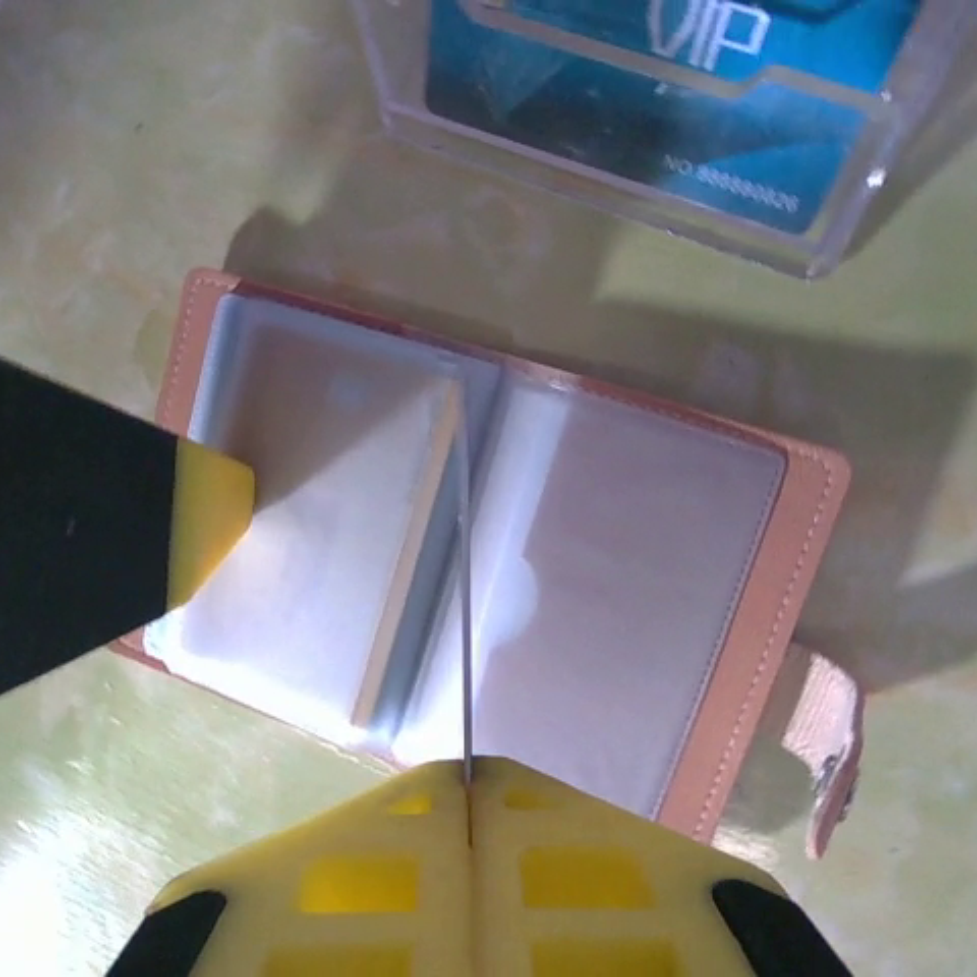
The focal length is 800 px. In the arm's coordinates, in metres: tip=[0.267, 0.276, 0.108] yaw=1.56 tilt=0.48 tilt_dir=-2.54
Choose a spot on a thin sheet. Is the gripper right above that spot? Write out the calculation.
Thin sheet: pixel (465, 591)
Going straight down, the gripper lands at: (575, 638)
Offset right in the image: about -0.024 m
Offset up in the image: about 0.010 m
Image right, in the arm's axes = (cos(yaw), sin(yaw)) = (cos(1.56), sin(1.56)) = (0.011, 1.000)
Image up, in the arm's axes = (-sin(yaw), cos(yaw)) = (-1.000, 0.011)
Move = offset right * image right + offset up * image up = -0.024 * (0.011, 1.000) + 0.010 * (-1.000, 0.011) = (-0.010, -0.024) m
New position = tip + move = (0.267, 0.276) + (-0.010, -0.024) = (0.257, 0.252) m
Distance to move = sqrt((-0.010)^2 + (-0.024)^2) = 0.026 m
Lined up (within 0.02 m)? 0.026 >= 0.02, so no
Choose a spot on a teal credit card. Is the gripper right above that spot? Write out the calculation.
Teal credit card: pixel (652, 72)
Going straight down, the gripper lands at: (575, 638)
Offset right in the image: about 0.019 m
Offset up in the image: about 0.110 m
Image right, in the arm's axes = (cos(yaw), sin(yaw)) = (cos(1.56), sin(1.56)) = (0.011, 1.000)
Image up, in the arm's axes = (-sin(yaw), cos(yaw)) = (-1.000, 0.011)
Move = offset right * image right + offset up * image up = 0.019 * (0.011, 1.000) + 0.110 * (-1.000, 0.011) = (-0.110, 0.020) m
New position = tip + move = (0.267, 0.276) + (-0.110, 0.020) = (0.157, 0.296) m
Distance to move = sqrt((-0.110)^2 + 0.020^2) = 0.112 m
Lined up (within 0.02 m)? 0.112 >= 0.02, so no
